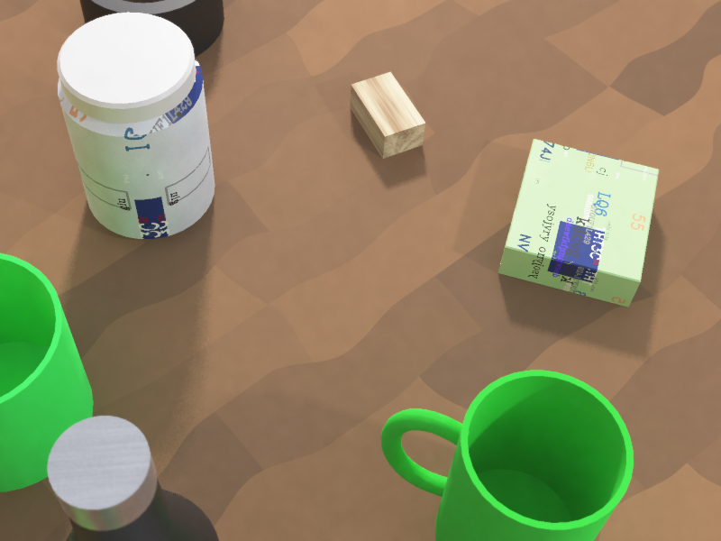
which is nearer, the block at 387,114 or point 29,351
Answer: Point 29,351
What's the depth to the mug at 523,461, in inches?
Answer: 21.5 in
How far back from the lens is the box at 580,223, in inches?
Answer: 24.5 in
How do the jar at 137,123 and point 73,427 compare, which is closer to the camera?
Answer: Point 73,427
